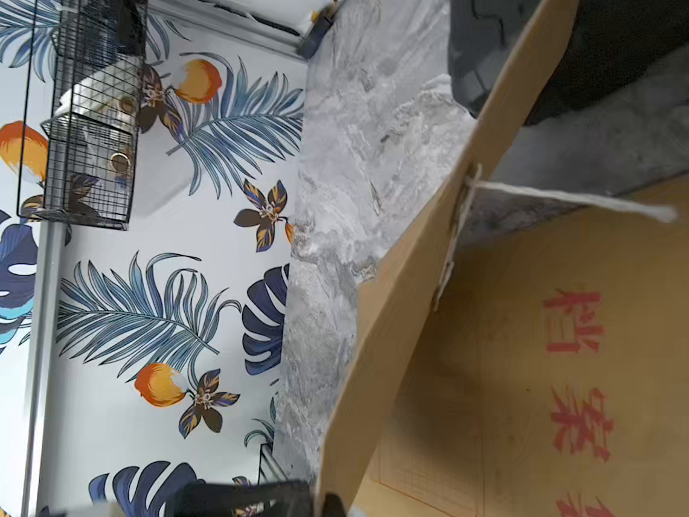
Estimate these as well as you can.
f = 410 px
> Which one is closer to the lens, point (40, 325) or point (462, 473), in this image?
point (462, 473)
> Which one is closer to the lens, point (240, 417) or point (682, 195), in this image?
point (682, 195)
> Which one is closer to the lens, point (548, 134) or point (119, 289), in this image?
point (548, 134)
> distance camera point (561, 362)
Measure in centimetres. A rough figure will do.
27 cm
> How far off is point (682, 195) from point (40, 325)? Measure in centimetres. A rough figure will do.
76 cm
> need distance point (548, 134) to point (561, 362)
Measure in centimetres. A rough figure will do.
15 cm
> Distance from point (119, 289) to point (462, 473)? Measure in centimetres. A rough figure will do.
61 cm
